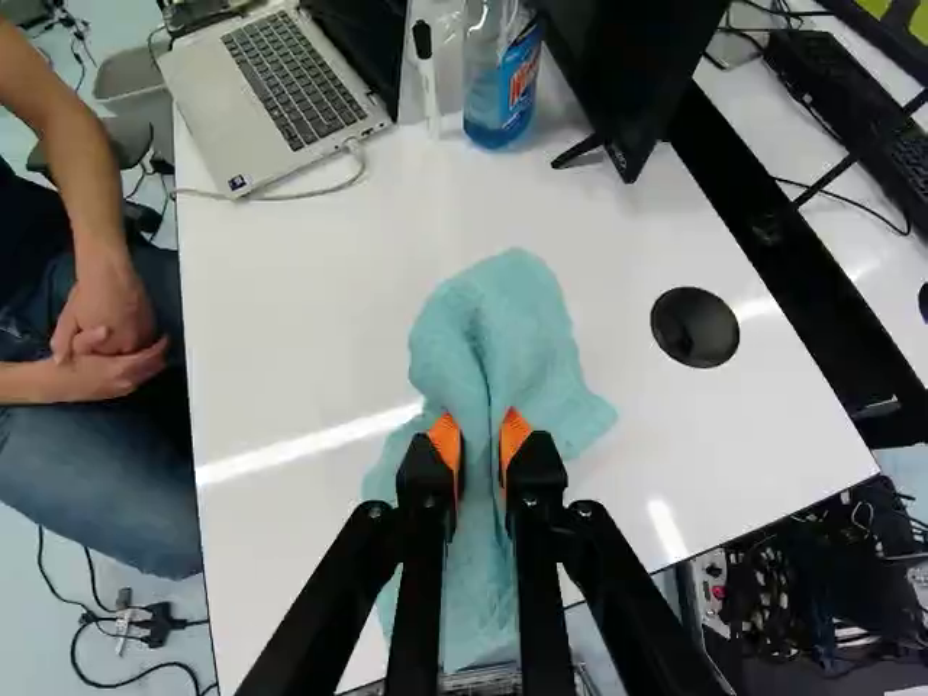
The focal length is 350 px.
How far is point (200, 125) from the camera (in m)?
0.429
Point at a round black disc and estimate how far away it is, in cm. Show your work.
Location: (693, 326)
Endpoints: (651, 326), (738, 326)
Size in the image = 738 - 651 = 87 px
True size ≈ 9.0 cm
Depth = focal length · true size / size in the image = 350 · 9.0 / 87 = 36.2 cm
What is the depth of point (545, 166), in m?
0.422
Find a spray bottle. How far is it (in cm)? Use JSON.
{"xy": [502, 87], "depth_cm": 36.0}
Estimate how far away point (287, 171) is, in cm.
40.9
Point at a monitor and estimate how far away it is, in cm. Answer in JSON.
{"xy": [622, 65], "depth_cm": 31.6}
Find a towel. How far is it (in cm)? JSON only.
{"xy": [499, 326], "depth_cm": 16.2}
